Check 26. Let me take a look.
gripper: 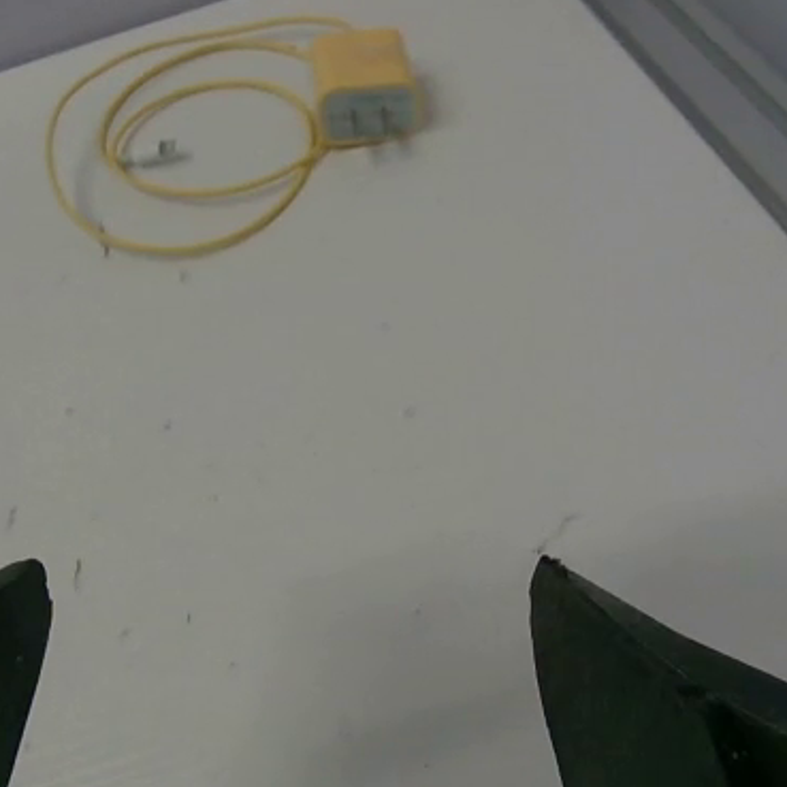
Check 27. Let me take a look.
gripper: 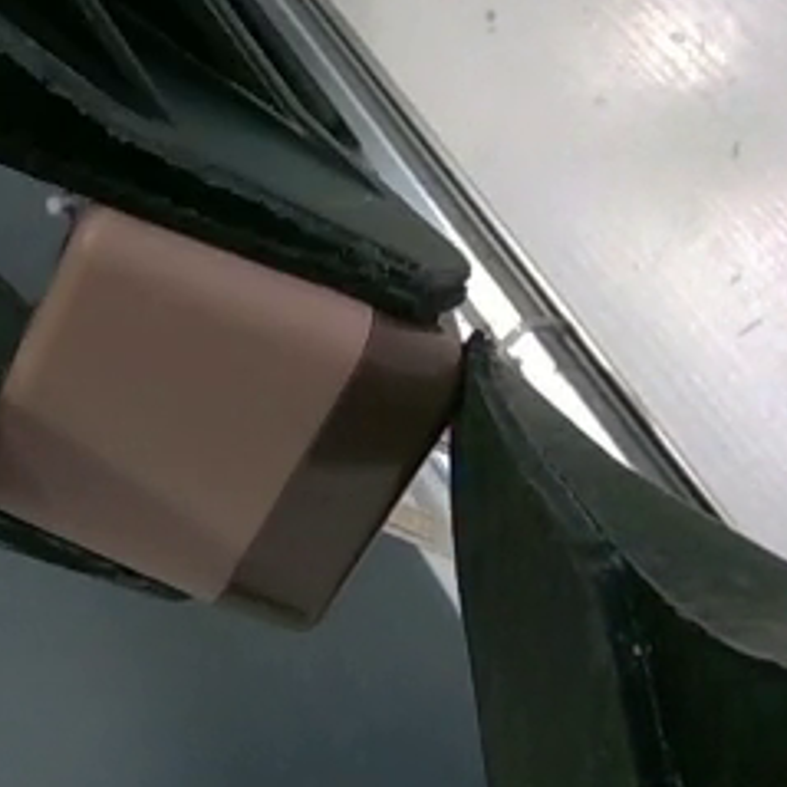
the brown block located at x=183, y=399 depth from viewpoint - 5.3 inches
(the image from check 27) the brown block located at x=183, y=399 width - 1.7 inches
